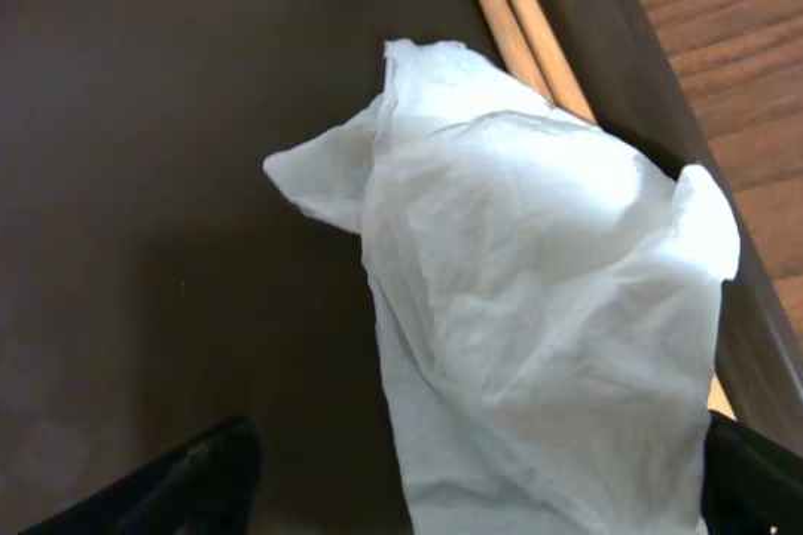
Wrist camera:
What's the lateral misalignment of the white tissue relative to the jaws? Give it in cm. Right by 1.5 cm.
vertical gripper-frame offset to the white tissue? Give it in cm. Up by 3.4 cm.
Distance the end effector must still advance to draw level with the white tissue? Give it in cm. Around 1.2 cm.
